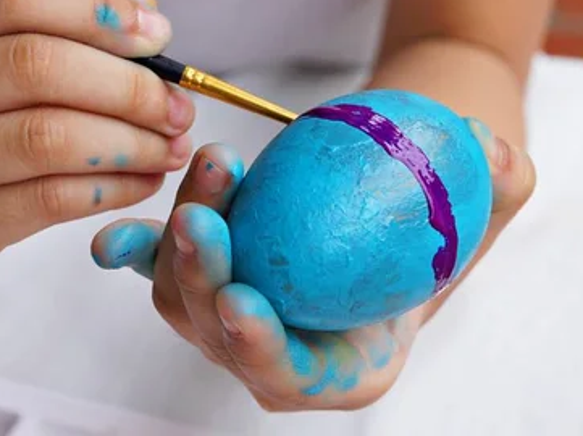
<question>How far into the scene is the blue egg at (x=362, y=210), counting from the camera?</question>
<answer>0.359 meters</answer>
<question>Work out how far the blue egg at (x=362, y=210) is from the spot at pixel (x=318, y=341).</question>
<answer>0.036 meters</answer>
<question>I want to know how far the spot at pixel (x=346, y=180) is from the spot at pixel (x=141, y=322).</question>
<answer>0.124 meters</answer>
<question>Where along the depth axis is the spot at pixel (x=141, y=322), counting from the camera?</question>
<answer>0.465 meters</answer>
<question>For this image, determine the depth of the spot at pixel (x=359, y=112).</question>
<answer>0.373 meters</answer>
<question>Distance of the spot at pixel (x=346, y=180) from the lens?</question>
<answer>0.360 meters</answer>
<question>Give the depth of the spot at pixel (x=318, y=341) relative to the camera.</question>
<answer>0.373 meters</answer>
